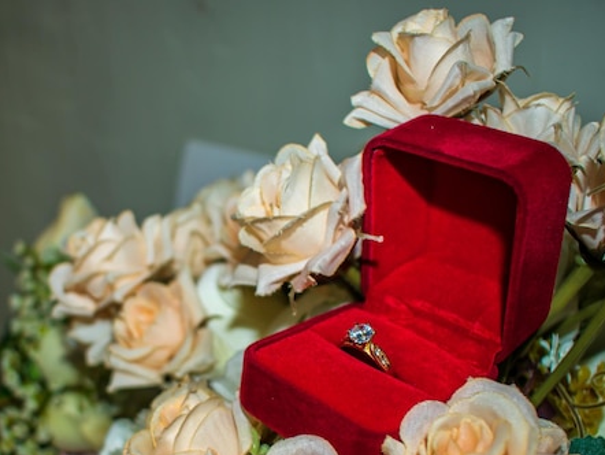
Prompt: How long would a straight line from the pale yellow rose @ (474,454) to the point at (316,398) be?
(1) 10.4 centimetres (2) 5.1 centimetres (3) 21.4 centimetres (4) 2.5 centimetres
Response: 2

Prompt: Tell me if the white rose @ (433,67) is nearer to the camera than 80 centimetres.
(1) Yes (2) No
Response: 1

Prompt: Tell which is farther away: the point at (482,359) or the point at (509,441).
(1) the point at (482,359) (2) the point at (509,441)
Response: 1

Prompt: depth of the flower stem @ (601,315)
(1) 65.5 centimetres (2) 35.1 centimetres
Response: 2

Prompt: Depth reading at the pale yellow rose @ (474,454)?
(1) 31.8 centimetres (2) 22.2 centimetres
Response: 1

